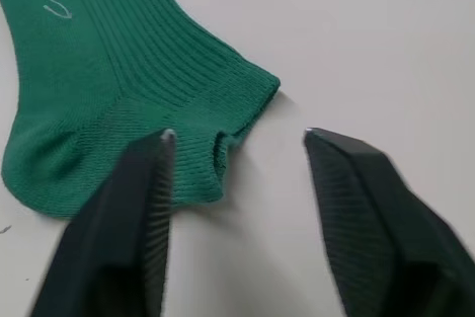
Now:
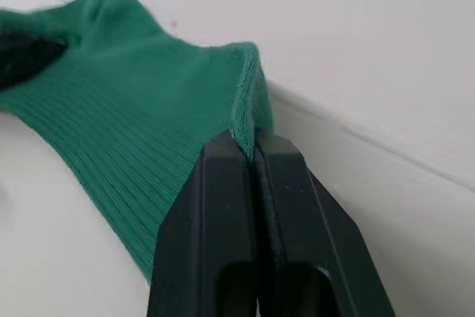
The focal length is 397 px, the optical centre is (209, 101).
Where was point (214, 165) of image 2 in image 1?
on the gripper
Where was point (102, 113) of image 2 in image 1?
out of view
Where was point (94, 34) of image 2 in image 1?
out of view
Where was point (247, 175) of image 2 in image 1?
on the gripper
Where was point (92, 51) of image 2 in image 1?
out of view
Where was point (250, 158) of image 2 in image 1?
on the gripper
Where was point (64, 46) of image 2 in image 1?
out of view
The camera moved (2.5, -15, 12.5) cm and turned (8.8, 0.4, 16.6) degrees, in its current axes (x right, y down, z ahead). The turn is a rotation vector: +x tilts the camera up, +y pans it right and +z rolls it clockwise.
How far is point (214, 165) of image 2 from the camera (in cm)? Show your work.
Same point in image 1: it moves with the camera, so can't triangulate
Depth by eye ≈ 7.2 cm
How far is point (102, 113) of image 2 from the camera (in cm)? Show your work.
Same point in image 1: out of view, so can't triangulate
Depth by eye ≈ 17.1 cm
